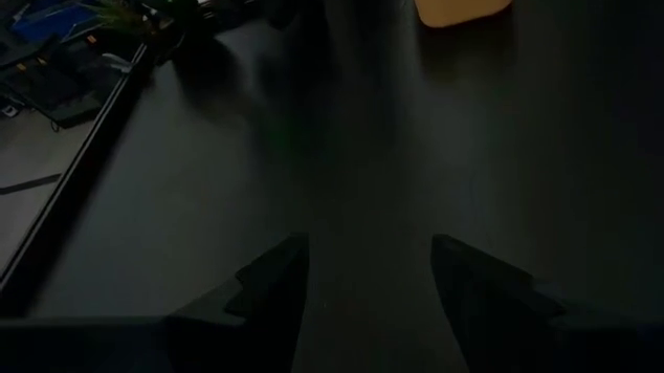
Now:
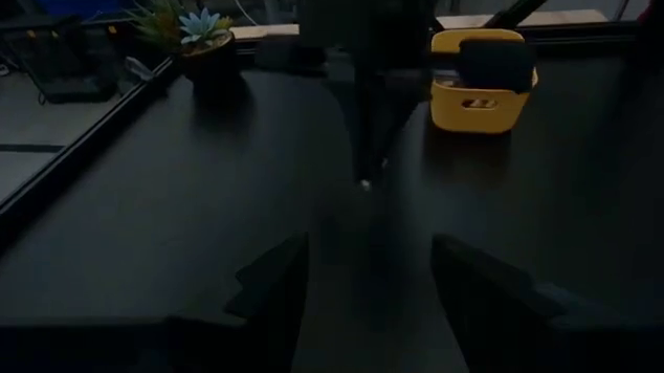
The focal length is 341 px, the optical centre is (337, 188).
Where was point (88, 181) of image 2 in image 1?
[103, 185]
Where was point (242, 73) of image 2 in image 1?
[217, 36]
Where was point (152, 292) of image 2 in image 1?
[187, 269]
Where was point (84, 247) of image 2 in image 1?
[117, 245]
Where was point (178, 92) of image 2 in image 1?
[162, 77]
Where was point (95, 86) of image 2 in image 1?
[95, 100]
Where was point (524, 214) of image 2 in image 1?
[544, 94]
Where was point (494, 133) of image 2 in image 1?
[496, 17]
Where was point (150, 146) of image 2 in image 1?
[149, 135]
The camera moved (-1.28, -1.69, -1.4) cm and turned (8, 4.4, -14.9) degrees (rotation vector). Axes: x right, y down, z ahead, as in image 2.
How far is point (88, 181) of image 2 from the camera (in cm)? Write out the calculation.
Same point in image 1: (103, 185)
Lens distortion: small
With the camera's turn undone = (103, 185) rotated by (-8, -4.4, 14.9) degrees = (67, 166)
Parallax in x = 67 − 88 = -21 px
Pixels from centre = 67 − 337 = -270 px
Depth = (focal length × move right − pixels from centre × move ahead) ÷ parallax = (341 × (-1.28) − (-270) × (-1.4)) ÷ (-21) = (-436.48 − 378) ÷ (-21) = -814.48 ÷ (-21) = 38.8 cm
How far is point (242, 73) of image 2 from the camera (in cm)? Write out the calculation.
Same point in image 1: (217, 36)
Lens distortion: small
With the camera's turn undone = (217, 36) rotated by (-8, -4.4, 14.9) degrees = (231, 59)
Parallax in y = 59 − 73 = -14 px
Pixels from centre = 59 − 188 = -129 px
Depth = (focal length × move down − pixels from centre × move ahead) ÷ parallax = (341 × (-1.69) − (-129) × (-1.4)) ÷ (-14) = (-576.29 − 180.6) ÷ (-14) = -756.89 ÷ (-14) = 54.1 cm
